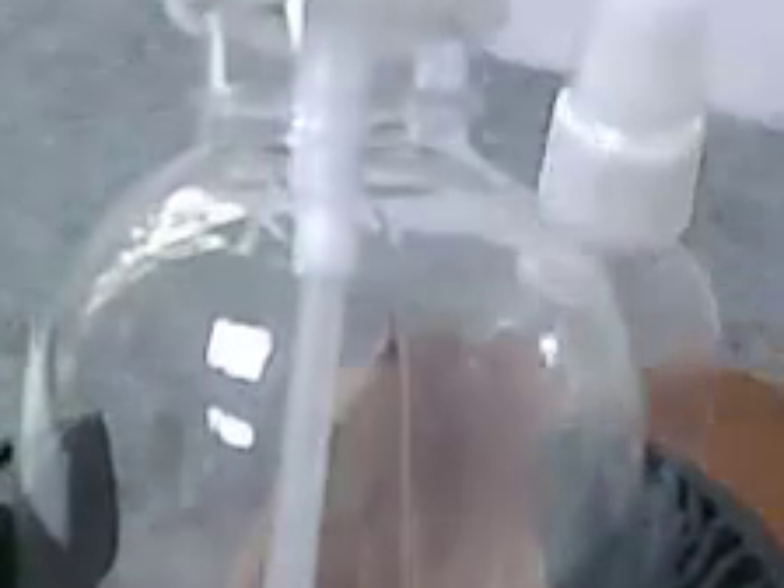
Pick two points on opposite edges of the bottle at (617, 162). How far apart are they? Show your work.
True size ≈ 2.2 cm
Edges: (542, 165), (696, 159)
Size in pixels = √((696 - 542)² + (165 - 159)²) = 154 px
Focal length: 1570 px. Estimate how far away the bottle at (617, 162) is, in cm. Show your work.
Distance = focal length × true size / size in pixels = 1570 × 2.2 / 154 = 22.4 cm
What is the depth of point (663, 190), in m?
0.22
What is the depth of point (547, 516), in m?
0.09
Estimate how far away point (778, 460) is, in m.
0.30
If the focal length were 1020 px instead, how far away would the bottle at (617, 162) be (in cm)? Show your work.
Distance = focal length × true size / size in pixels = 1020 × 2.2 / 154 = 14.6 cm
